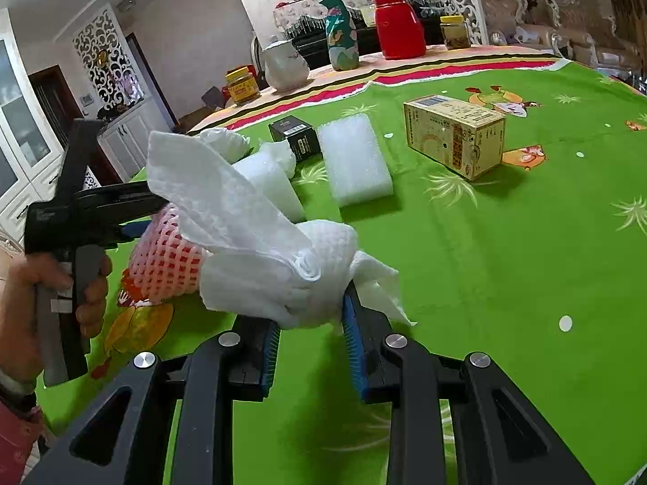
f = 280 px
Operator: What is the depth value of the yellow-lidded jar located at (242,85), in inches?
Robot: 29.7 in
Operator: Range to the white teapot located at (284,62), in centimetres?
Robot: 66.2 cm
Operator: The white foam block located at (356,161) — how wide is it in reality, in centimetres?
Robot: 5.0 cm
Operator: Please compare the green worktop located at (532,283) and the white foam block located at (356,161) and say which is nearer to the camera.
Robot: The green worktop
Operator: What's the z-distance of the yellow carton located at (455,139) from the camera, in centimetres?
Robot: 21.0 cm
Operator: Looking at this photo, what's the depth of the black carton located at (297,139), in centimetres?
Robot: 32.9 cm
